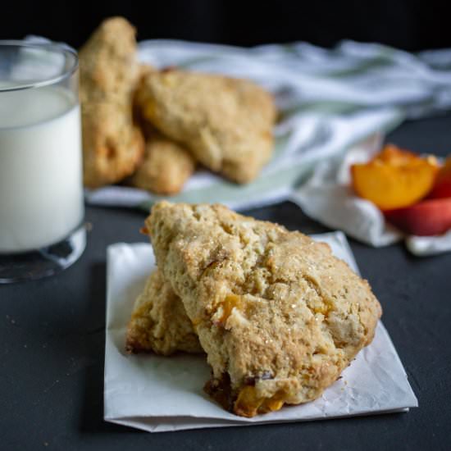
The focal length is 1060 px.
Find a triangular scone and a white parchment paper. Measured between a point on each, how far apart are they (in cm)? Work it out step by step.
Triangular scone: at (262, 303), depth ≈ 50.3 cm
White parchment paper: at (188, 375), depth ≈ 51.7 cm
Offset in the image plane ≈ 5.1 cm
Depth offset = 51.7 - 50.3 = 1.4 cm
Straight-line distance = √(offset in the image plane² + depth offset²) = √(5.1² + 1.4²) = 5.3 cm
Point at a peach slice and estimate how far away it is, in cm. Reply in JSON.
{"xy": [394, 178], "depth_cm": 65.9}
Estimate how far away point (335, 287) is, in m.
0.52
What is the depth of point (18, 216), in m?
0.58
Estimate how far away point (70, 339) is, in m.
0.56
